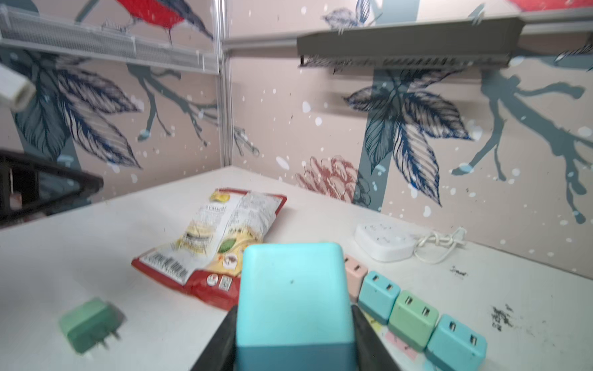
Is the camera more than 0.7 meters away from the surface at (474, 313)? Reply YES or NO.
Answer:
NO
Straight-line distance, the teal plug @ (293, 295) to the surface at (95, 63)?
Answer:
0.765 meters
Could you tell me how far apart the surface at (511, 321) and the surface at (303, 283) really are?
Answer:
0.431 meters
